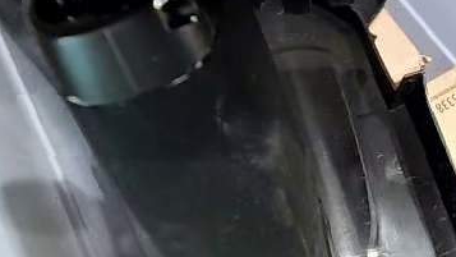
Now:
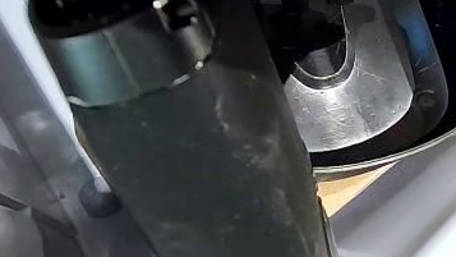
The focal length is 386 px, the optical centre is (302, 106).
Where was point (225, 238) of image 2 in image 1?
on the gripper
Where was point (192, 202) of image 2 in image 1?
on the gripper
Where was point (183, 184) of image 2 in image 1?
on the gripper
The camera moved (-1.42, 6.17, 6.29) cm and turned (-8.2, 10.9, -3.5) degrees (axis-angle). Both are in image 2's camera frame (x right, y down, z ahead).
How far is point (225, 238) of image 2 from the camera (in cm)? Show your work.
In image 1: it moves with the camera, so can't triangulate
Estimated depth ≈ 7.5 cm
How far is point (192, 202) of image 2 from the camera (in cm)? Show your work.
In image 1: it moves with the camera, so can't triangulate
Estimated depth ≈ 6.8 cm
